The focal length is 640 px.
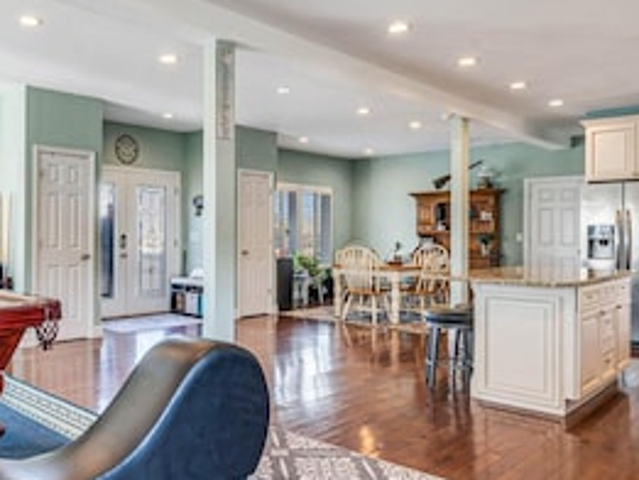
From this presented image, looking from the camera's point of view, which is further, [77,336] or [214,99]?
[77,336]

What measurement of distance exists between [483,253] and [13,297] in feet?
27.8

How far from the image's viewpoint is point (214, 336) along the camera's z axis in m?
4.24

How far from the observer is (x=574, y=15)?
471cm

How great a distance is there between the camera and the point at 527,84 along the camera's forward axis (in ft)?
22.2

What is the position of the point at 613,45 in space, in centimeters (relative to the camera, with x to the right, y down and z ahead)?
(218, -152, 547)

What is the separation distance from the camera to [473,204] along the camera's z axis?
10.8 metres

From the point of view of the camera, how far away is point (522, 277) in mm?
4725

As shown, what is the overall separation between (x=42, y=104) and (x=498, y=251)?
7.39m

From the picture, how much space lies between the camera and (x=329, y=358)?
6226mm

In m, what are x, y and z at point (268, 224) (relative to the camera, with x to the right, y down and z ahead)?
(-0.84, -0.24, 9.56)

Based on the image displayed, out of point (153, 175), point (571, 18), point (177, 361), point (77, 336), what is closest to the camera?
point (177, 361)

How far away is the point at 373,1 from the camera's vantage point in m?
4.19

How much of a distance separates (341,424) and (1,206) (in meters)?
4.52

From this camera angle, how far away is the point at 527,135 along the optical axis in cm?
871

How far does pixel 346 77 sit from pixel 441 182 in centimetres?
605

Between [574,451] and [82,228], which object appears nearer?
[574,451]

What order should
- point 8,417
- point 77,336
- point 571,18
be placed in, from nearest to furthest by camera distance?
point 8,417 → point 571,18 → point 77,336

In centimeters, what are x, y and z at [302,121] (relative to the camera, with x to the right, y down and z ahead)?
(-30, -159, 859)

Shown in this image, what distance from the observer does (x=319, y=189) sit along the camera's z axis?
11.8 m

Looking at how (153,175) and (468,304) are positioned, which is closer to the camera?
(468,304)

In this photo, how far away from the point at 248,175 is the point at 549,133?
13.6 feet

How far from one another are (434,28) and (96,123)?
13.0ft
